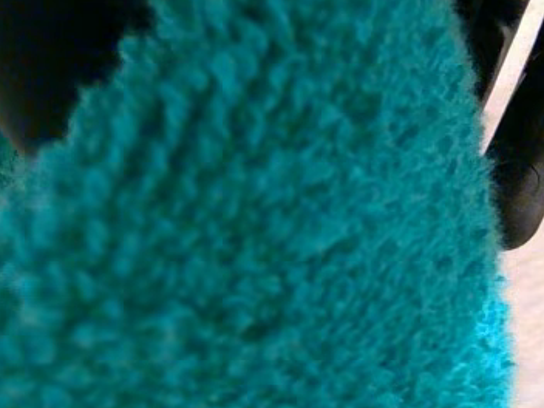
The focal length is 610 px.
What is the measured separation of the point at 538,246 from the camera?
43.4cm

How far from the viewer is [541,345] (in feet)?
1.380

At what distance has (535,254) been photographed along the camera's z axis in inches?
17.05

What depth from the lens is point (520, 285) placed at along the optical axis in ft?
1.413

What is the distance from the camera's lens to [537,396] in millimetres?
415
